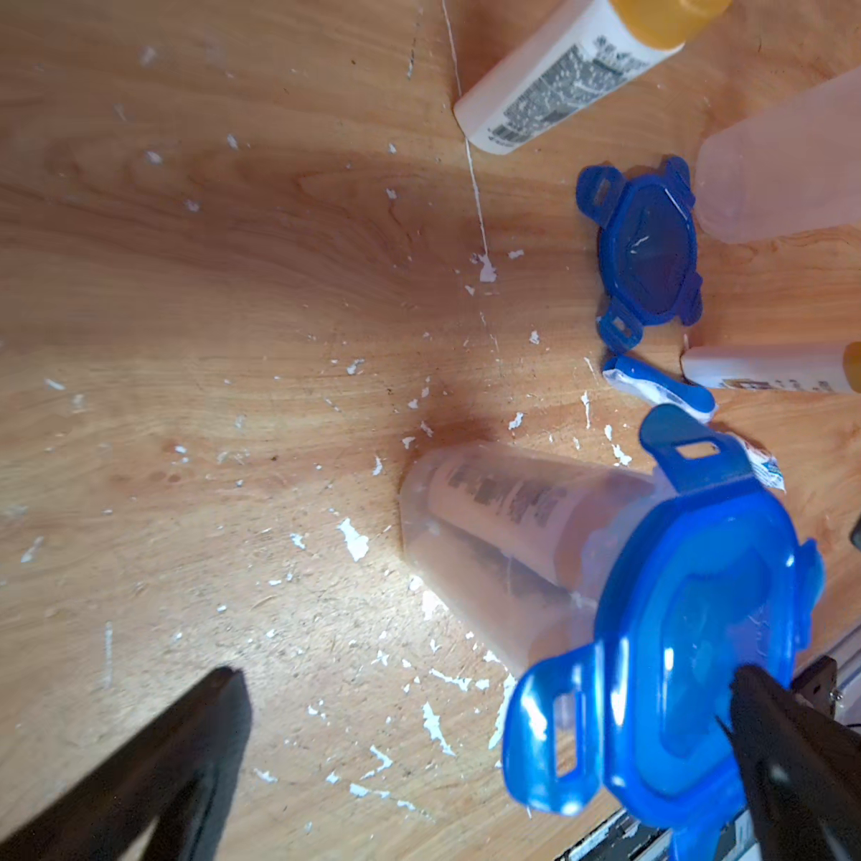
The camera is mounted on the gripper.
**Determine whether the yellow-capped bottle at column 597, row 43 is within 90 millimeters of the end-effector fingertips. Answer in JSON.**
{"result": false}

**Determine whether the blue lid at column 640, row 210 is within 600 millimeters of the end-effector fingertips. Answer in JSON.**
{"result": true}

